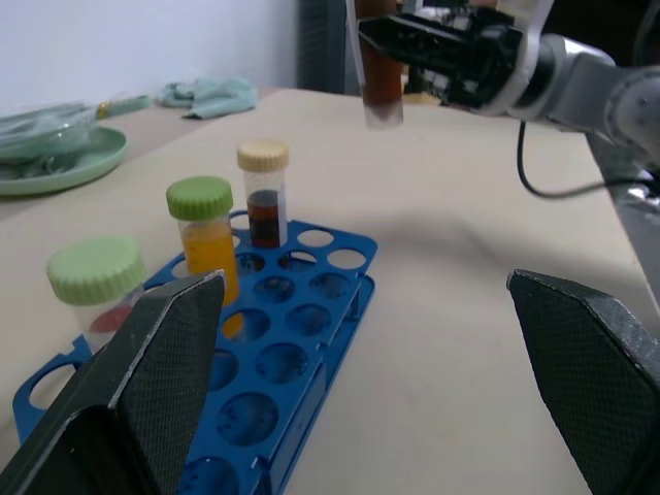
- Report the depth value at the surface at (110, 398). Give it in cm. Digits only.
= 5.5
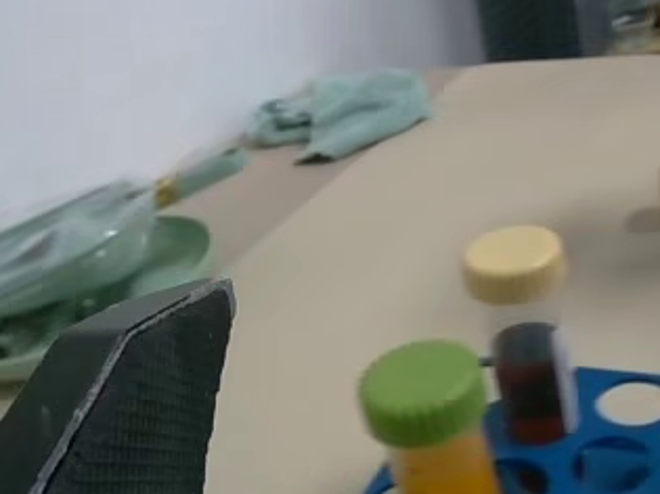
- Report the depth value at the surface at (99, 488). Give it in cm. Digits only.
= 7.0
